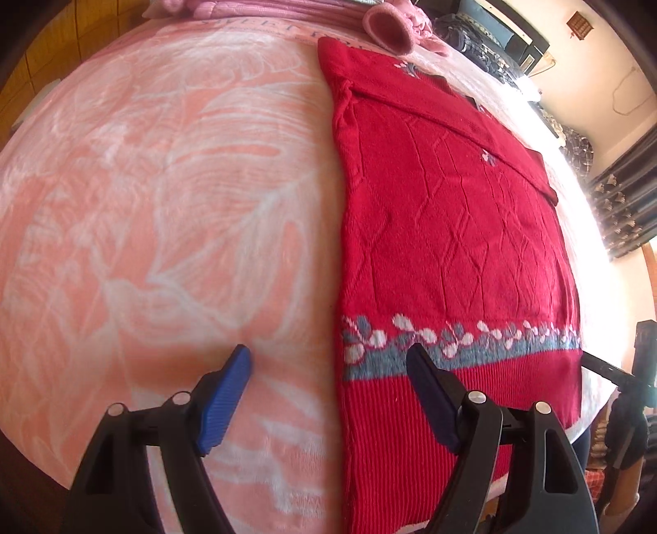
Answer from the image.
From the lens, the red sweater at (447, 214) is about 18 cm away.
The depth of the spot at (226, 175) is 14 cm.
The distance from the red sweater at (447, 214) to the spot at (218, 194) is 17 cm.
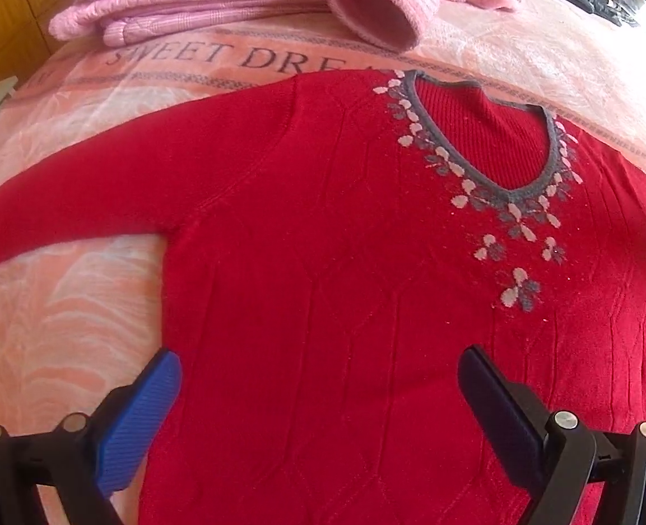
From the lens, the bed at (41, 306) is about 19 cm away.
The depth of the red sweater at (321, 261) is 21 cm.
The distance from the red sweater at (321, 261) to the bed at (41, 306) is 21 cm.
